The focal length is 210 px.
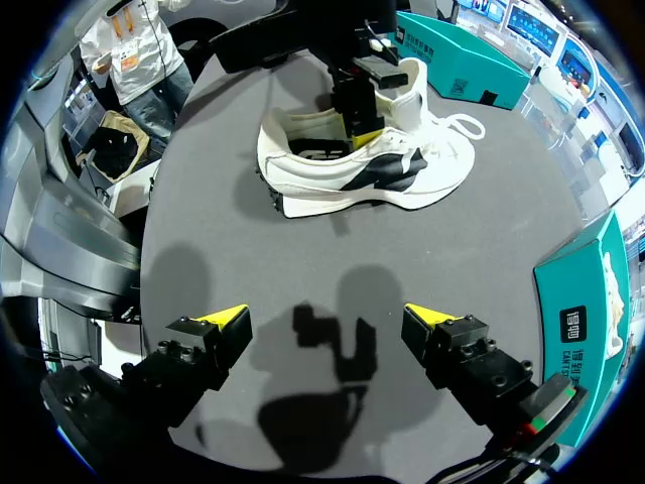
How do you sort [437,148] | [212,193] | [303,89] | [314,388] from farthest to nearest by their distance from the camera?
[303,89] > [212,193] > [437,148] > [314,388]

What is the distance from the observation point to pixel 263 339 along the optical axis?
0.210 meters

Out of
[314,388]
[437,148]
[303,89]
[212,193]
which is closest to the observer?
[314,388]

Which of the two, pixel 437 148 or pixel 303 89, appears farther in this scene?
pixel 303 89

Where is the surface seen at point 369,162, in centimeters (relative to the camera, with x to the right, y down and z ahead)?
(4.1, -6.7, 19.8)

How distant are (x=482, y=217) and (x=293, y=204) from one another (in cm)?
26.8

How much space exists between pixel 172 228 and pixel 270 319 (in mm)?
204

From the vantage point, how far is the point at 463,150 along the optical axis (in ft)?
0.769

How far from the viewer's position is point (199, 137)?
331mm

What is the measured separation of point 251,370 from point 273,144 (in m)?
0.245

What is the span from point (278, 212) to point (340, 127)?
0.424ft

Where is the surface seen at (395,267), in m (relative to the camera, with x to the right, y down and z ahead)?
(0.079, 0.041, 0.236)

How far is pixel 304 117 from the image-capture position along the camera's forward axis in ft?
0.700

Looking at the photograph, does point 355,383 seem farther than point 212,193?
No

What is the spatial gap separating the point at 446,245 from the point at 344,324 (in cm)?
16.0

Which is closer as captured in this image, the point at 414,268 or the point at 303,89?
the point at 414,268

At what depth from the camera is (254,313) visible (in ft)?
0.725

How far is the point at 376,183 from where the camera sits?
0.225 meters

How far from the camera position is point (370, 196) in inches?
9.85

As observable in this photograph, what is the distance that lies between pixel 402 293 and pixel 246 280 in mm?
181

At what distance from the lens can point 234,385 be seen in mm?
186

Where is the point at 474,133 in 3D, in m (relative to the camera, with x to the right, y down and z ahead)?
(0.293, -0.197, 0.319)

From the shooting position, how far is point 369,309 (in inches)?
8.67
